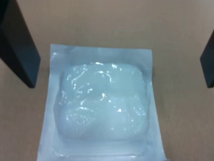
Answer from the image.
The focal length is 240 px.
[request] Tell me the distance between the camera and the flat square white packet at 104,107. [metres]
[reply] about 0.123 m
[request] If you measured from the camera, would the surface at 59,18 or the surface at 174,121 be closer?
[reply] the surface at 174,121
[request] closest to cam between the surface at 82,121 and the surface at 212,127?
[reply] the surface at 82,121
